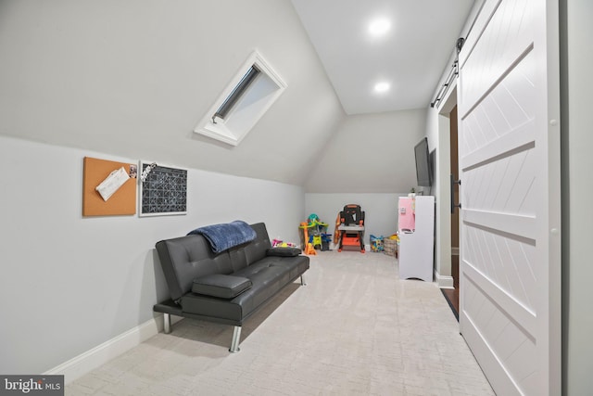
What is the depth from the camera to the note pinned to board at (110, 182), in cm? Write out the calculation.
Edge pixels: (99, 195), (125, 169)
Physical span parallel to the image plane ≈ 27.2 cm
Span in pixels = √((125 - 99)² + (195 - 169)²) = 37 px
Focal length ≈ 270 px
Distance = focal length · physical span / span in pixels = 270 · 27.2 / 37 = 198.5 cm
